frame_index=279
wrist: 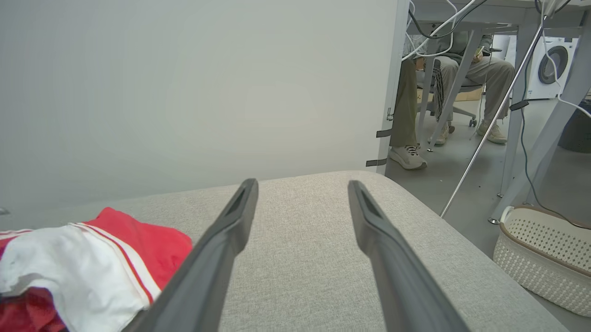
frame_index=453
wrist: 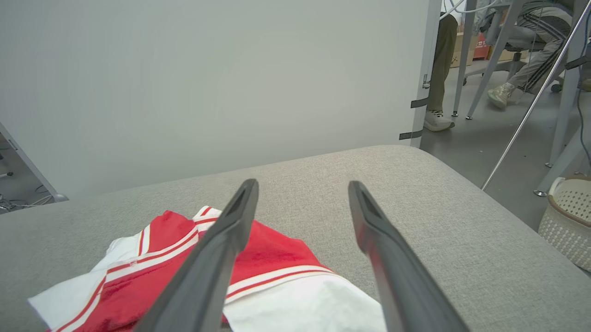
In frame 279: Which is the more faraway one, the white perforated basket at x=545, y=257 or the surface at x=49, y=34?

the white perforated basket at x=545, y=257

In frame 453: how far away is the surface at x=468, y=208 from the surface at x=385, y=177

121 mm

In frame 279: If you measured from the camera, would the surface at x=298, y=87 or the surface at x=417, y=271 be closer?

the surface at x=417, y=271

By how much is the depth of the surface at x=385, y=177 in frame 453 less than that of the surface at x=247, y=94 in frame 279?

196 mm

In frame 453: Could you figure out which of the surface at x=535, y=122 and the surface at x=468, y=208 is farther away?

the surface at x=535, y=122

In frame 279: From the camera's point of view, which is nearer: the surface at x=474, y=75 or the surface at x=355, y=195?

the surface at x=355, y=195

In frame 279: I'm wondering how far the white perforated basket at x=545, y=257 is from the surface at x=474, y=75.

1423 mm

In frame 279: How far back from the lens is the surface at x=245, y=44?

526 mm

